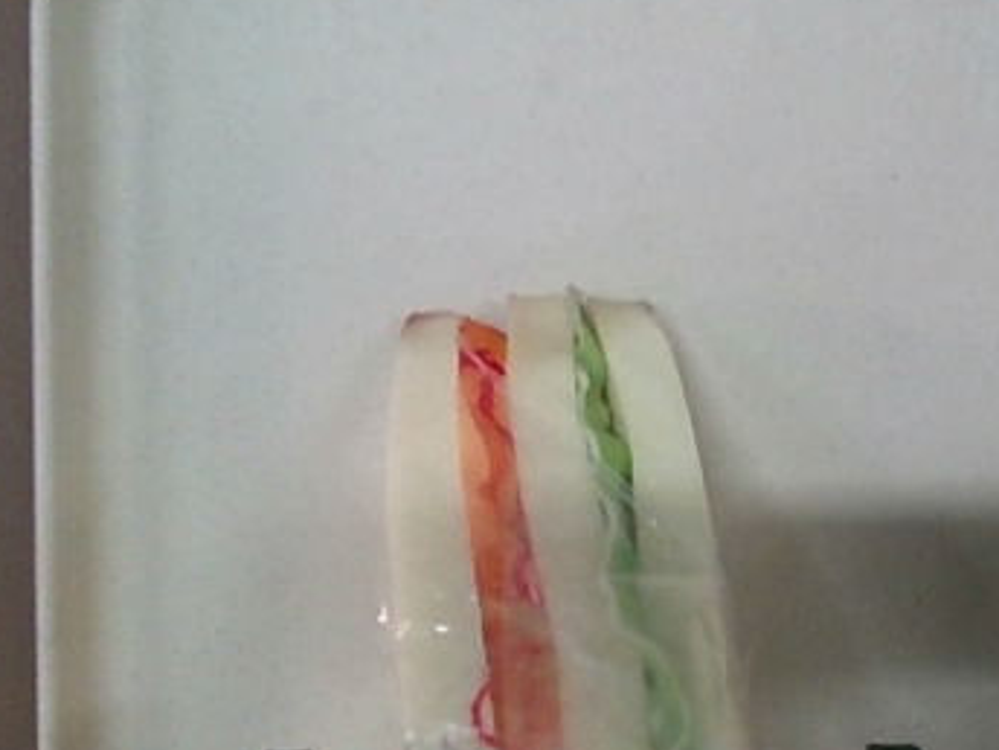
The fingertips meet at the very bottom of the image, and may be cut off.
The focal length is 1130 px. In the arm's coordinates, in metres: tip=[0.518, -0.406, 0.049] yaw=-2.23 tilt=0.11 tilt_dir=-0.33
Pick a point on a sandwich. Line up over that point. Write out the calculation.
Sandwich: at (576, 672)
Where the gripper would land: (581, 729)
Gap right in the image ≈ 0.002 m
Gap up in the image ≈ 0.013 m
Image right, in the arm's axes = (cos(yaw), sin(yaw)) = (cos(-2.23), sin(-2.23)) = (-0.612, -0.790)
Image up, in the arm's axes = (-sin(yaw), cos(yaw)) = (0.790, -0.612)
Move = gap right · image right + gap up · image up = 0.002 · (-0.612, -0.790) + 0.013 · (0.790, -0.612) = (0.009, -0.010) m
New position = tip + move = (0.518, -0.406) + (0.009, -0.010) = (0.527, -0.416) m
Distance to move = √(0.009² + (-0.010)²) = 0.013 m
Already lined up (within 0.02 m)? 0.013 < 0.02, so yes
